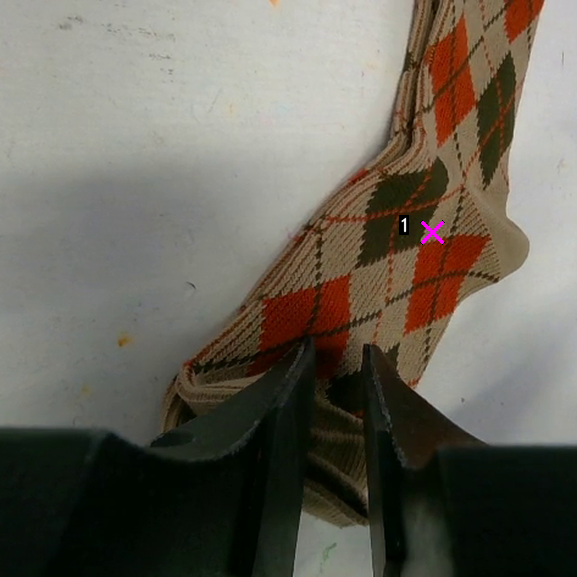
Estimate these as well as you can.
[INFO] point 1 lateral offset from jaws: 1.4 inches right
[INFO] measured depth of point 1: 7.4 inches
